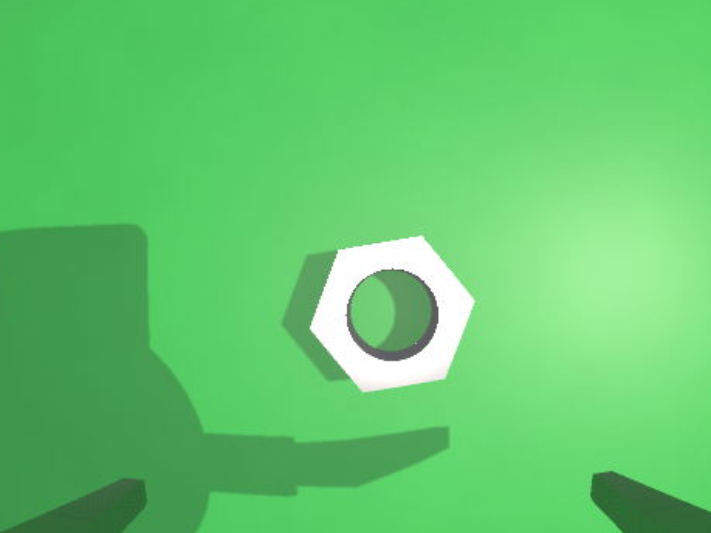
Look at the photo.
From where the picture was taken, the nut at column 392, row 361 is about 13 centimetres away.
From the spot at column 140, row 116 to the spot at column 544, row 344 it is 15 centimetres.
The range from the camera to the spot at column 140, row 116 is 16 centimetres.
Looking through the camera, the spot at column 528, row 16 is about 16 centimetres away.
